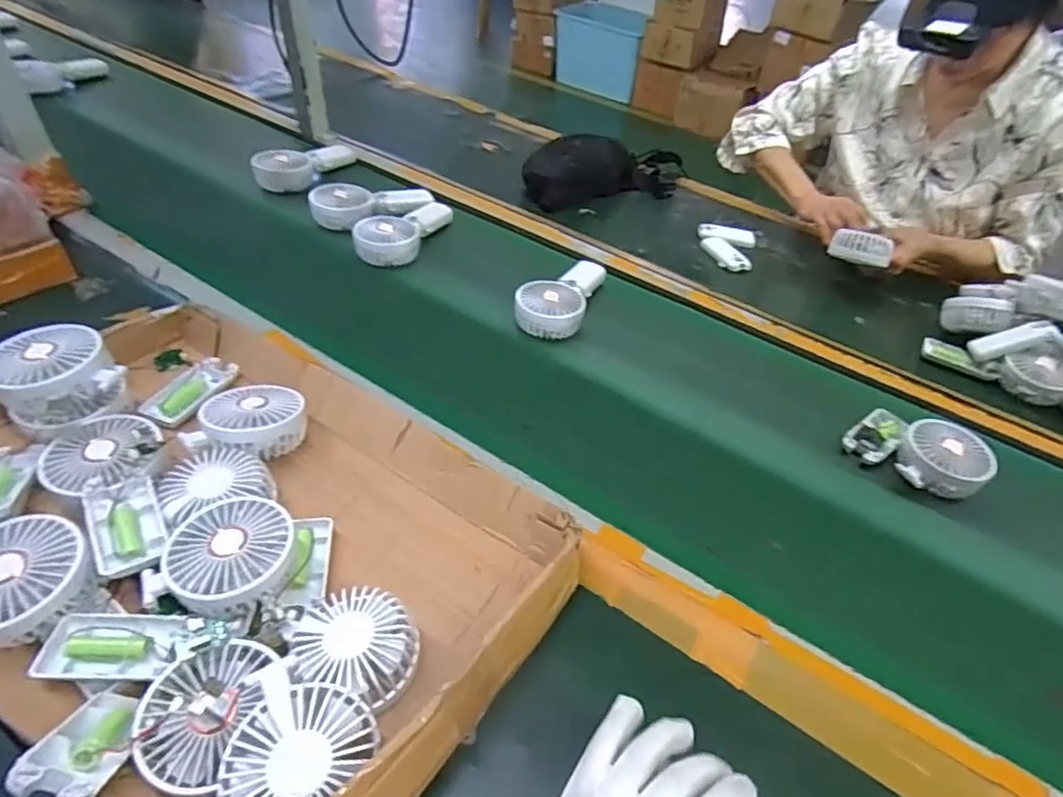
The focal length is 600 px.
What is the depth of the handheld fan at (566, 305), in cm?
81.8
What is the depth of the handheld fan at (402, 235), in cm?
90.0
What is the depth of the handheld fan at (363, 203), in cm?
93.1
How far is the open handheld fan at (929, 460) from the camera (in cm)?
65.6
